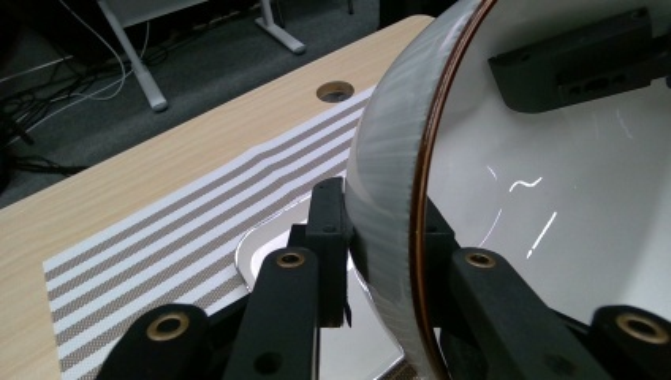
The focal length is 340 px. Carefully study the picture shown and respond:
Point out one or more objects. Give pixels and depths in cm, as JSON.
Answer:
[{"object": "mat", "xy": [181, 230], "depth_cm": 32.2}]

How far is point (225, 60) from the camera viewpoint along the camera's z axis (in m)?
1.84

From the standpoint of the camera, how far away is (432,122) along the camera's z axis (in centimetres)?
6.6

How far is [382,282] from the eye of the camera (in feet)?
0.26

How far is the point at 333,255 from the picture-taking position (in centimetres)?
7.9

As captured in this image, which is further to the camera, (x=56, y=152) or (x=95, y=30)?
(x=95, y=30)

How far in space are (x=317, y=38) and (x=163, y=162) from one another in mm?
1778

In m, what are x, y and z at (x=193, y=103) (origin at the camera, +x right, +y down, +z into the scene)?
(-0.663, -0.405, 1.601)

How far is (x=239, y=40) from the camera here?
6.567 feet

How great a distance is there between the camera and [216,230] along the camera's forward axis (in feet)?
1.04

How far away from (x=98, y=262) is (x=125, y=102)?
163.8 cm

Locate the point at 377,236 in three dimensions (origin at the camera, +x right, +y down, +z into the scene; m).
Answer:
(0.009, 0.010, 0.077)

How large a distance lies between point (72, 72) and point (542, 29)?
233.0 cm

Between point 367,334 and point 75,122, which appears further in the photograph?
point 75,122

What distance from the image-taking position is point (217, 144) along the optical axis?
40.0 cm

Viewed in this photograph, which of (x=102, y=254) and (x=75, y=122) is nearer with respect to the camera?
(x=102, y=254)

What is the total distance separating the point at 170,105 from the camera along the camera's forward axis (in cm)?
160.2

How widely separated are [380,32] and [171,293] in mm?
480
